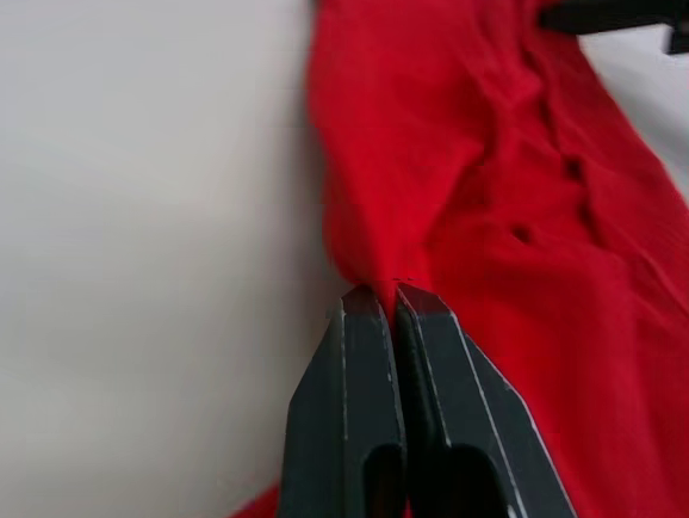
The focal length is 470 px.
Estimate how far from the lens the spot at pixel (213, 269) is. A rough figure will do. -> approximately 12 centimeters
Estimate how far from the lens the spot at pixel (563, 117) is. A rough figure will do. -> approximately 21 centimeters
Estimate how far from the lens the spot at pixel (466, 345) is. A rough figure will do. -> approximately 7 centimeters
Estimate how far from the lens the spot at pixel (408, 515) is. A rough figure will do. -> approximately 6 centimeters
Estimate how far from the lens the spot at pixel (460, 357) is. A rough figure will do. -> approximately 7 centimeters
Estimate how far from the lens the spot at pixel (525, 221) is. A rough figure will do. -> approximately 15 centimeters
